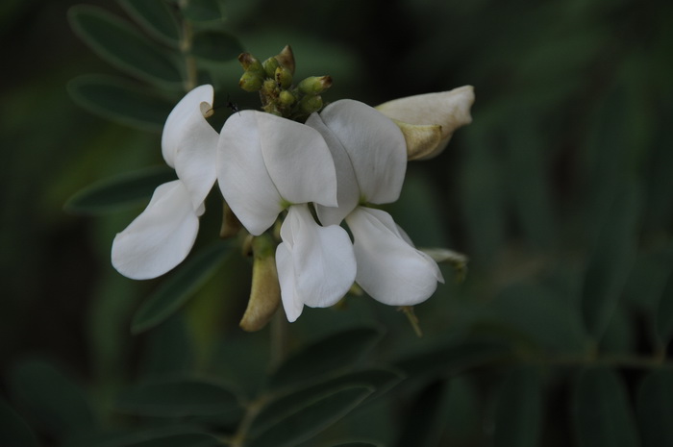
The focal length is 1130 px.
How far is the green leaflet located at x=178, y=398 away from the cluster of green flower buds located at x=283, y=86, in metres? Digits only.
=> 0.052
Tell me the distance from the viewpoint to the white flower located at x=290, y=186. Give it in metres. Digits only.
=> 0.131
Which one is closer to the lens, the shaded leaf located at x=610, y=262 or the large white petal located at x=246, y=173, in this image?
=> large white petal
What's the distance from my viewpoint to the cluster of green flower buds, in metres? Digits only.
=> 0.132
